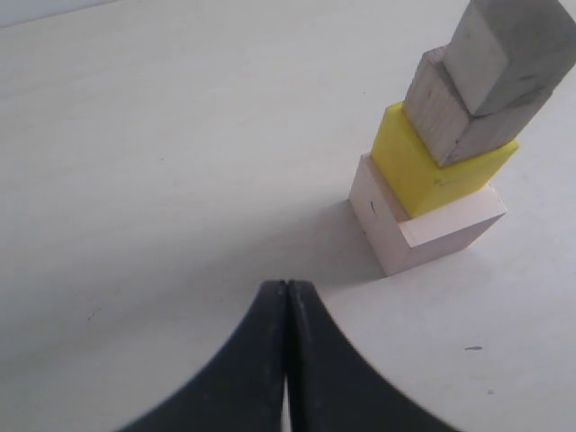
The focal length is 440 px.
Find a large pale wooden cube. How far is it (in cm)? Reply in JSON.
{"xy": [405, 242], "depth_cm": 31.6}
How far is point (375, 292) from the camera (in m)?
0.373
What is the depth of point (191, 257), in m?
0.386
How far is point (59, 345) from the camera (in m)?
0.354
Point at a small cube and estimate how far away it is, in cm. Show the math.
Location: (454, 135)
Edge pixels: (408, 91), (513, 138)
Apparent size = √((513 - 408)² + (138 - 91)²) = 115 px
Real size ≈ 6.7 cm
Distance = focal length × real size / apparent size = 440 × 6.7 / 115 = 25.6 cm
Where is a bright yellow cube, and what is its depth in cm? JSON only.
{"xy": [425, 186], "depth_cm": 27.9}
